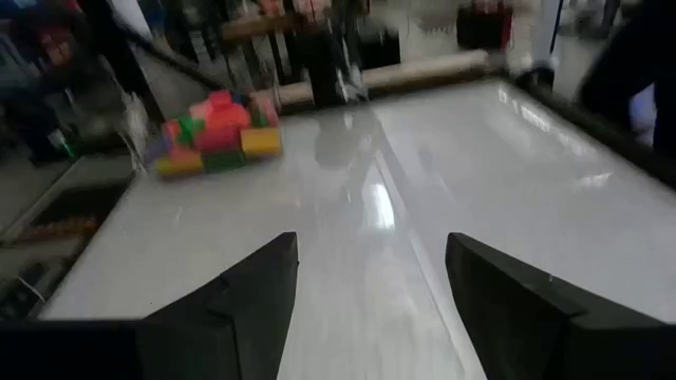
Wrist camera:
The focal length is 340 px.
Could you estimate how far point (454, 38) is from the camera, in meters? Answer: 3.244
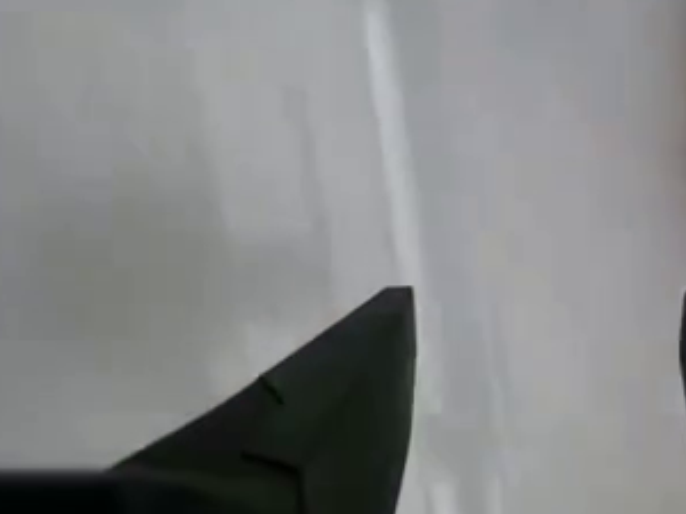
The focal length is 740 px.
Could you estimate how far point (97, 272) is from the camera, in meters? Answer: 0.244
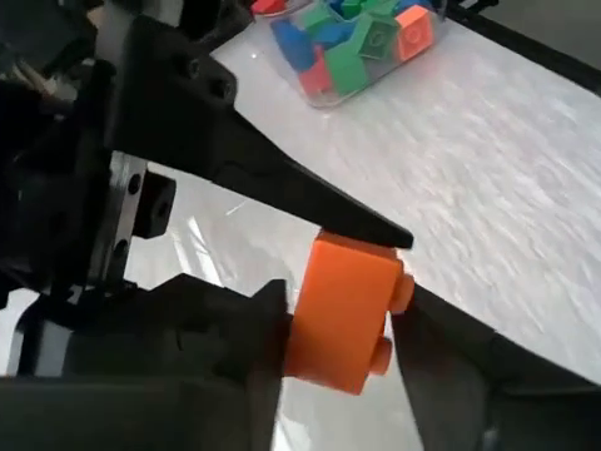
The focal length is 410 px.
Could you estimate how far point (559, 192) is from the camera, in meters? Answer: 0.260
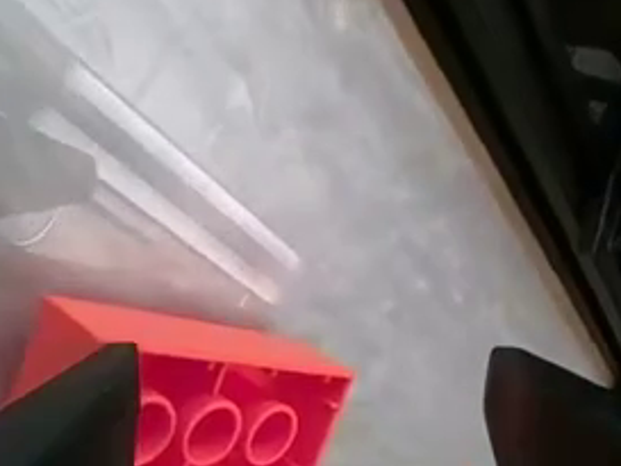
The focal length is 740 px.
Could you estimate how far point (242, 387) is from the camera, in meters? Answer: 0.145
